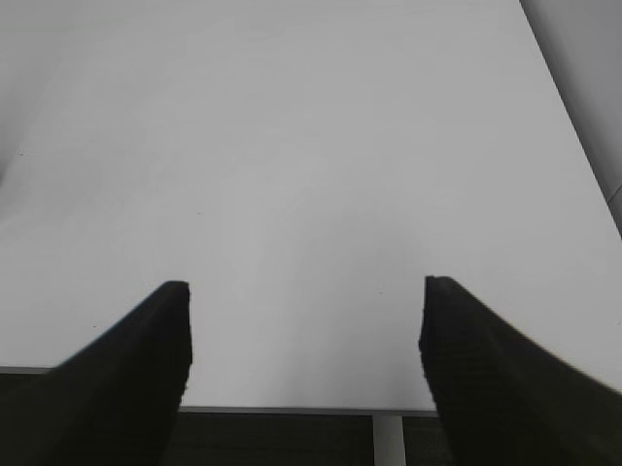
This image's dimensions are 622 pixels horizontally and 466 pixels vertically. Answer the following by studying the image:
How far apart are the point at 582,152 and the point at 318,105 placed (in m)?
0.256

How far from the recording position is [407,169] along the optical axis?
440 mm

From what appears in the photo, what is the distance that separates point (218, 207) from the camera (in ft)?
1.364

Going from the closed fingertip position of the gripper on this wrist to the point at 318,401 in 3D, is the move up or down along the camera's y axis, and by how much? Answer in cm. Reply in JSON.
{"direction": "down", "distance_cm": 10.1}

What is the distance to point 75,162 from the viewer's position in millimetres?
444

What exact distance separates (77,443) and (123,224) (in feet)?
1.198

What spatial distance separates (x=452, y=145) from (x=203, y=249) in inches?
9.88

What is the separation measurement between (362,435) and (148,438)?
3.215ft

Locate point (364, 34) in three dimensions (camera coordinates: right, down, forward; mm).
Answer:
(59, -209, 553)

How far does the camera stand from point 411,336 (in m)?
0.350

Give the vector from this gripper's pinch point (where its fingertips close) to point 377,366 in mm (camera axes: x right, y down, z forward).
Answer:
(46, 82, 218)

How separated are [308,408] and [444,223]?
7.39 inches

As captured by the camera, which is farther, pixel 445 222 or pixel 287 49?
pixel 287 49

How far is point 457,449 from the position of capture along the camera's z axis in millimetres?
99

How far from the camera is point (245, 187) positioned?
1.402 ft

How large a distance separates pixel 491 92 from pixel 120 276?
0.398 meters

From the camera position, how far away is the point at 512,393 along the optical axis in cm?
7.3

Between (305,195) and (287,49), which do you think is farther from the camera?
(287,49)

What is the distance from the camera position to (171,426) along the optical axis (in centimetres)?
10.6

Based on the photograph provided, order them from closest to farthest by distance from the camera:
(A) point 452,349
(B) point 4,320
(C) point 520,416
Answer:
(C) point 520,416 < (A) point 452,349 < (B) point 4,320

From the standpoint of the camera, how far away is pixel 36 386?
7.5 centimetres

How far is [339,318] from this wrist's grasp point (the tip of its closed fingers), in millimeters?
244

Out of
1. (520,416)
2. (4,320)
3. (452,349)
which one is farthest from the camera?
(4,320)

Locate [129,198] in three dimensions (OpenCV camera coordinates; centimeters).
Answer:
(-16.2, -1.5, 42.1)

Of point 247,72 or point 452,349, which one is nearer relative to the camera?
point 452,349

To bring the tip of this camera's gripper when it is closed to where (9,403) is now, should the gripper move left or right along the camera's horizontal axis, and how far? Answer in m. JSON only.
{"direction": "left", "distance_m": 0.043}

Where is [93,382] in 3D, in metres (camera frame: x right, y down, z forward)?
(-0.035, 0.026, 0.076)
